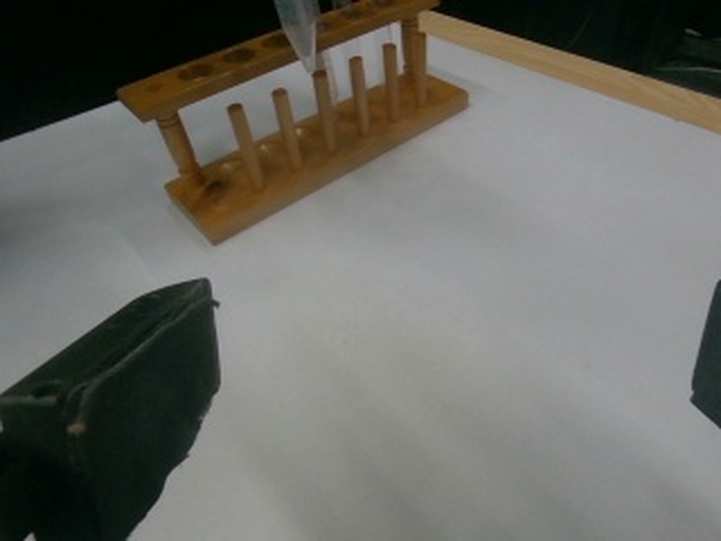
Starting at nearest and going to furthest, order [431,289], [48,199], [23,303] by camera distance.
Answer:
[431,289] → [23,303] → [48,199]

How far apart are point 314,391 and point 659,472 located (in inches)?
6.12

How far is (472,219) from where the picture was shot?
0.312 metres

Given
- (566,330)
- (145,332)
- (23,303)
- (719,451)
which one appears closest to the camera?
(145,332)

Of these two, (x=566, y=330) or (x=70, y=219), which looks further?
(x=70, y=219)

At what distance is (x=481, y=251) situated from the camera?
11.44 inches

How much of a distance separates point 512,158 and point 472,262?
11.2cm

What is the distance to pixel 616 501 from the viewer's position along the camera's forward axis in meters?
0.186

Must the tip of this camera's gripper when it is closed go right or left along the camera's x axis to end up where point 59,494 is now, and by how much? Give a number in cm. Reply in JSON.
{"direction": "left", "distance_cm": 5.4}

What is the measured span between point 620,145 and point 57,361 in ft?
1.249

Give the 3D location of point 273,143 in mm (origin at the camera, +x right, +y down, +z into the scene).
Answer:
(-64, -96, 375)

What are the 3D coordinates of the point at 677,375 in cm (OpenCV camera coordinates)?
(15.1, 5.0, 21.9)

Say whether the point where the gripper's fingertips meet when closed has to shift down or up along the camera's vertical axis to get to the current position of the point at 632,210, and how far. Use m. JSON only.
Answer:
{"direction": "up", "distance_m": 0.047}

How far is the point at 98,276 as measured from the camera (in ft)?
1.034

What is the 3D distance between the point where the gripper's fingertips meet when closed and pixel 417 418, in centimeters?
12.6

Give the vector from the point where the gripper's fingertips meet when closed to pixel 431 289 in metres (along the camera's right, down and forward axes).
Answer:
(0.022, 0.002, 0.164)

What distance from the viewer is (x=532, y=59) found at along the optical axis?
50.1cm

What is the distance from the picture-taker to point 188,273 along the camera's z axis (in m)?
0.307

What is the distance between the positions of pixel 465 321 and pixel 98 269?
0.752 ft

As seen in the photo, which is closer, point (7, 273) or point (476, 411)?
point (476, 411)

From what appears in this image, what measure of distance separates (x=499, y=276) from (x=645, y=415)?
0.104m

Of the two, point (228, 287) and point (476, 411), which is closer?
point (476, 411)

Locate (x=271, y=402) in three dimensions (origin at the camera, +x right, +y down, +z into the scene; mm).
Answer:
(-42, 63, 238)

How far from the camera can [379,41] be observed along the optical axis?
20.79 inches

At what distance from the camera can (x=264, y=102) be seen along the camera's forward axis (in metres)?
0.449

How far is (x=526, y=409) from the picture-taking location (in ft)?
0.716

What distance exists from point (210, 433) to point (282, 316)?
7.1cm
